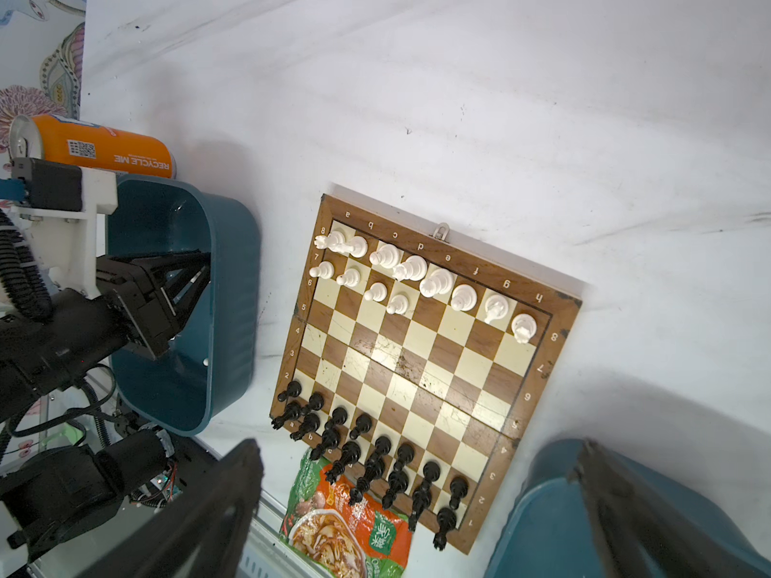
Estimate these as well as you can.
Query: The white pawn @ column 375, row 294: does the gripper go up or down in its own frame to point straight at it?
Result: down
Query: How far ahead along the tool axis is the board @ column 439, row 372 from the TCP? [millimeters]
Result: 154 millimeters
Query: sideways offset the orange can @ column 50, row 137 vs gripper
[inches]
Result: left 12.9 inches
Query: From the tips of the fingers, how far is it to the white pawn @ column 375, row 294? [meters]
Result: 0.199 meters
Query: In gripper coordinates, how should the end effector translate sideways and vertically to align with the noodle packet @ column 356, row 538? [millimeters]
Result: left 62 millimeters, then down 296 millimeters
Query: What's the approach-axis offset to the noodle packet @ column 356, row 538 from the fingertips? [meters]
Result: 0.124 meters
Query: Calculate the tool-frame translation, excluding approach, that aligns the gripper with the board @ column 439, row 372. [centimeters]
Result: right 2.1 centimeters, then down 11.1 centimeters
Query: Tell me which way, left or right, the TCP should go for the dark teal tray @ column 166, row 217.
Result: left
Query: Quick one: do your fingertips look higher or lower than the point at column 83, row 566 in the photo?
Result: higher
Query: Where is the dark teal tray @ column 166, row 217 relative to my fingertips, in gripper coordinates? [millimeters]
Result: left 300 millimeters, then down 33 millimeters, then forward 320 millimeters
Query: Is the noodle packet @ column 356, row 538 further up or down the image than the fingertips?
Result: down
